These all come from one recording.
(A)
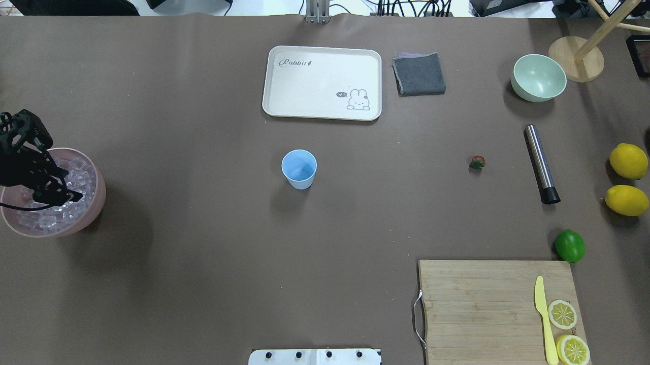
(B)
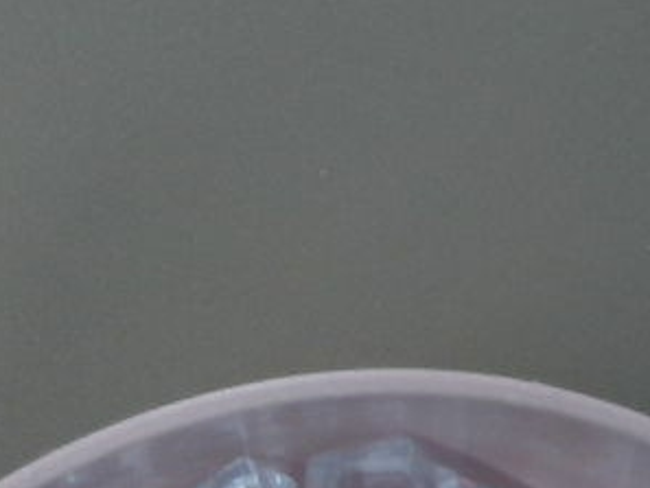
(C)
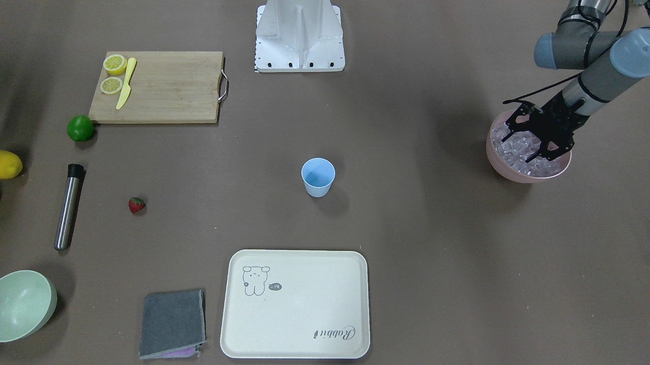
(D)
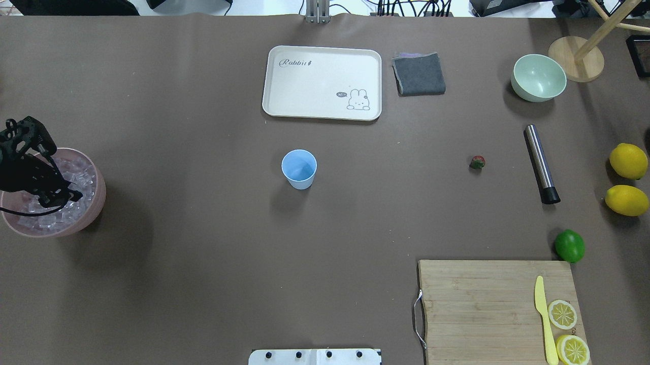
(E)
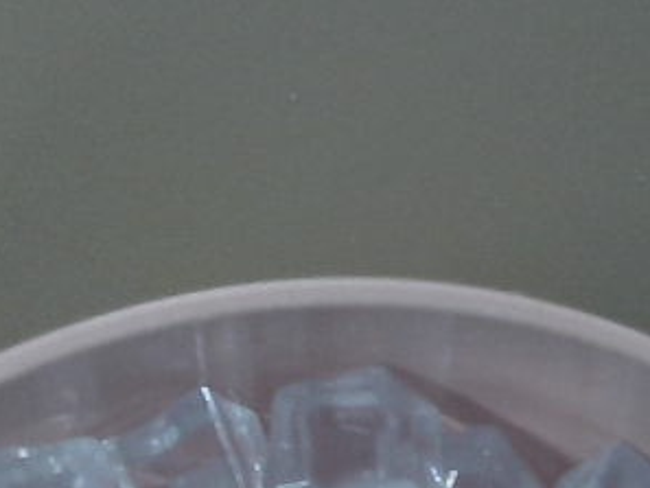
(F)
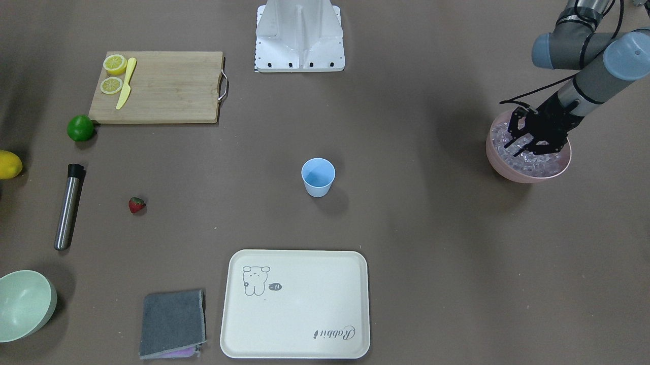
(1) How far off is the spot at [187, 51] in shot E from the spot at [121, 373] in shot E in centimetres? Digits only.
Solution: 10.3
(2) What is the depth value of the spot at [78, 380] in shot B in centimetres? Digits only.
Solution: 24.1
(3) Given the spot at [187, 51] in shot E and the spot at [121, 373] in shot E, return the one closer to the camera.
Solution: spot at [121, 373] in shot E
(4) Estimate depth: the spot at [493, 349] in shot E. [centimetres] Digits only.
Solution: 15.5
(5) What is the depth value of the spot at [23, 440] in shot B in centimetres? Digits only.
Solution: 23.9
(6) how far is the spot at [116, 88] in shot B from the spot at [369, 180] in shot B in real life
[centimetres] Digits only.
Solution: 6.5
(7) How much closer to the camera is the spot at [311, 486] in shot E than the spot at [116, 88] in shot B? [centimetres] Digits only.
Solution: 8.9
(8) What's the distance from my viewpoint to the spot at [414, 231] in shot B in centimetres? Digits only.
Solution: 24.8
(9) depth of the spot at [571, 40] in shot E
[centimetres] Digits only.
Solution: 23.6
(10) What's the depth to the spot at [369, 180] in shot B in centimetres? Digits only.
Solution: 25.0
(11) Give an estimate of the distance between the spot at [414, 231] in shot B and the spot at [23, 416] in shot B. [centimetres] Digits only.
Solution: 10.1
